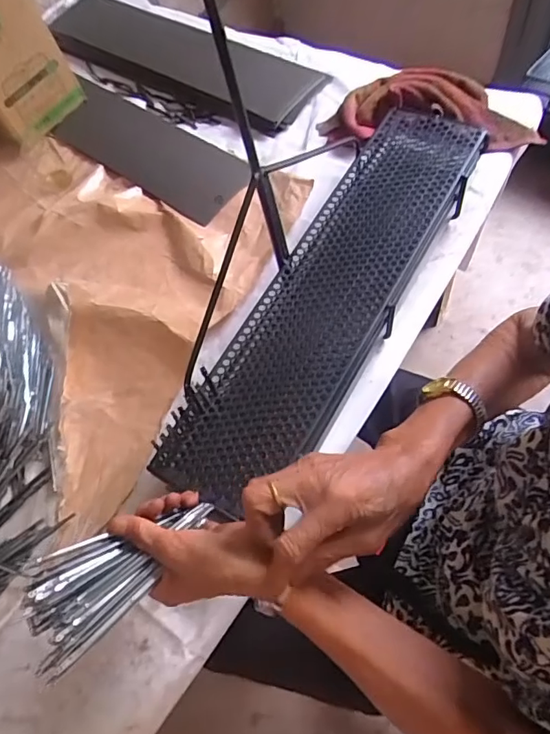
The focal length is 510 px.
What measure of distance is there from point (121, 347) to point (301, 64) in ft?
2.326

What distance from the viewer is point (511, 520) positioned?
40.4 cm

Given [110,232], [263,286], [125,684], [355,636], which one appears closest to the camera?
[355,636]

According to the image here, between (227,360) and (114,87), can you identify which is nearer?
(227,360)

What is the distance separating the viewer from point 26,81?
90.9 centimetres

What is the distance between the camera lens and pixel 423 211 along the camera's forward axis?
2.309ft

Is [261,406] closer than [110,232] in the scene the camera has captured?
Yes

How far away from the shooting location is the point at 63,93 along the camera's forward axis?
99.8cm

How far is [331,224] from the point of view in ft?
2.222

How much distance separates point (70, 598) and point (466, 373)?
372 mm

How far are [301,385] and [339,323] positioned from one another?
89 millimetres

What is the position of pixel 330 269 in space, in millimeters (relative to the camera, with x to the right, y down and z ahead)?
(70, -124, 650)

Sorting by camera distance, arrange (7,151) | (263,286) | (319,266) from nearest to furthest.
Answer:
(319,266) < (263,286) < (7,151)

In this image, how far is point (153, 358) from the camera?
2.294 feet

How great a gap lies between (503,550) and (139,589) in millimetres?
283

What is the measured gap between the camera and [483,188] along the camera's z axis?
77.5cm

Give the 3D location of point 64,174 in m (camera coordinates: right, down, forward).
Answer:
(-0.387, -0.353, 0.937)

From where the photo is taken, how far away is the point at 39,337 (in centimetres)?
78.0

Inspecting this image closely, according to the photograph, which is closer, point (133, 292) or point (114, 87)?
point (133, 292)

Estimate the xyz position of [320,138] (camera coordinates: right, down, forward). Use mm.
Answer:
(75, -375, 838)

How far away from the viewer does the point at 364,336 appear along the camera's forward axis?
1.961 ft

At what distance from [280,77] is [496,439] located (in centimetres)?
82.8

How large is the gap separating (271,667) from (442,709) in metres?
0.325
